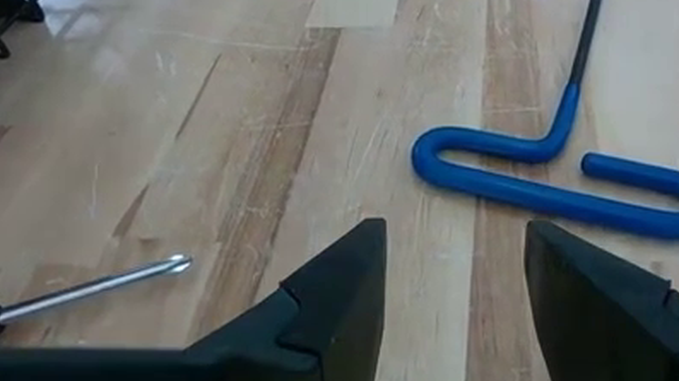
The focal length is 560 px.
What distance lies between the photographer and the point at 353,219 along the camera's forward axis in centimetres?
19.9

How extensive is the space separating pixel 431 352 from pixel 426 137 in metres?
0.078

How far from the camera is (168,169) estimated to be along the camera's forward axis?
23.0 centimetres

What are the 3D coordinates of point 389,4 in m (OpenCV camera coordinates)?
(0.025, -0.093, 0.269)

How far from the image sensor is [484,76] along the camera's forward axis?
228 millimetres

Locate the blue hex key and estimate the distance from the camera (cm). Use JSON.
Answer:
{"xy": [558, 200], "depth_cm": 17.8}

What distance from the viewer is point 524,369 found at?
0.157 m

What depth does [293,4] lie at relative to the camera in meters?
0.283

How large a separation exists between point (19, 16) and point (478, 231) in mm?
280

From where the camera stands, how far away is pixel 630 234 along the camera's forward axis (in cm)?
17.3

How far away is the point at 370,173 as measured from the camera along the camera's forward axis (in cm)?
20.9

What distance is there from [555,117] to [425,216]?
0.067 meters

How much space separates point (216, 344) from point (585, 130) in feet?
0.582

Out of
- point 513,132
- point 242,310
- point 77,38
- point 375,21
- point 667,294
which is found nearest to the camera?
point 667,294

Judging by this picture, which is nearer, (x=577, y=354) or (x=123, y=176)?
(x=577, y=354)

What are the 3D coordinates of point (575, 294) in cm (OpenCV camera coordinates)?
(3.4, 1.5, 7.8)

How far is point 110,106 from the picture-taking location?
10.25 inches

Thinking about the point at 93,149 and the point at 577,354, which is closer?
the point at 577,354
